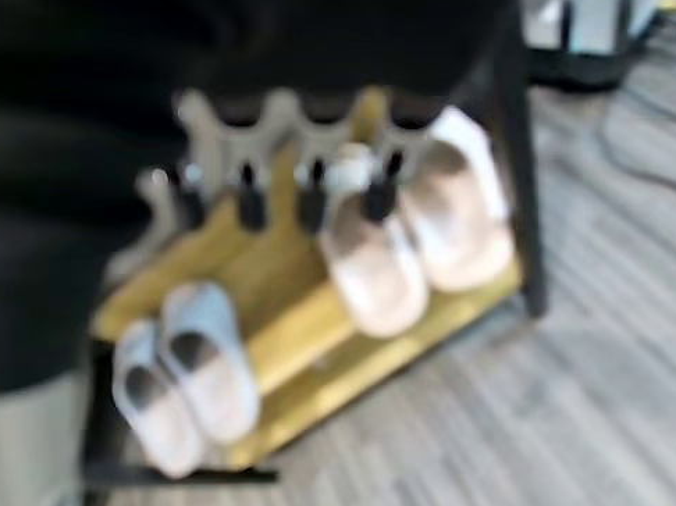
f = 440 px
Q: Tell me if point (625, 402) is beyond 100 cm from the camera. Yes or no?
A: No
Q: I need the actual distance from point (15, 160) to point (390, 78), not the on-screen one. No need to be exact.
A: 7 cm
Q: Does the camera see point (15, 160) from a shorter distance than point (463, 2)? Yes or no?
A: Yes
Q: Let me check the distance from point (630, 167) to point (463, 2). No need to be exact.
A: 78 cm
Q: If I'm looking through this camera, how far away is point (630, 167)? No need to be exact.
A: 73 cm
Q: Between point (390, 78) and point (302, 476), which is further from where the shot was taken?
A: Point (302, 476)
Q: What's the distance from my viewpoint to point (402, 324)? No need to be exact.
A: 46 cm
